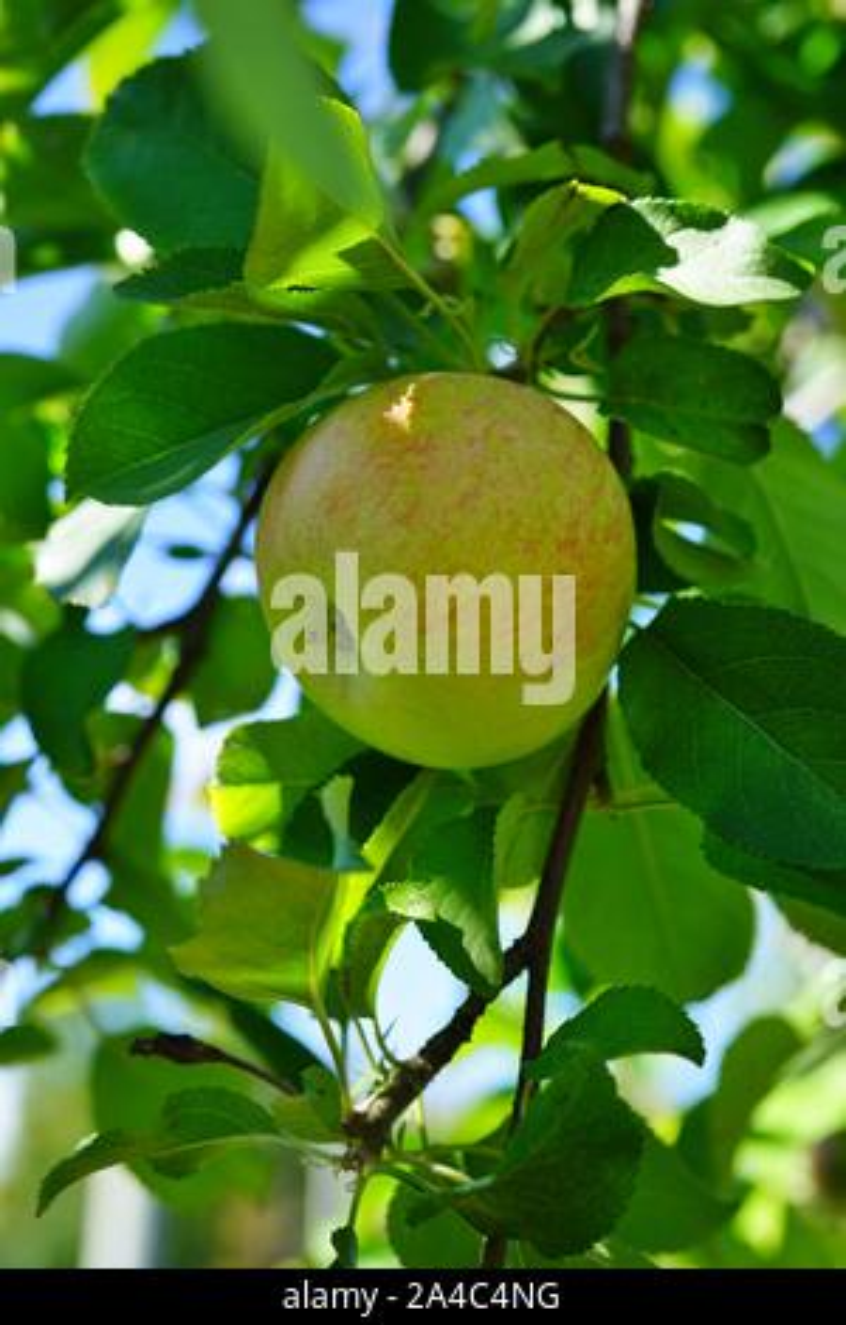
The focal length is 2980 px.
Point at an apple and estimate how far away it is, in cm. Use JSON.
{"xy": [438, 531], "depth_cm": 54.2}
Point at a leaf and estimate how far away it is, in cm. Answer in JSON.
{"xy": [187, 407], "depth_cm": 58.9}
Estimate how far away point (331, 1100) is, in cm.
56.2
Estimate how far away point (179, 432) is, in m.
0.583
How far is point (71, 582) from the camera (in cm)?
62.2
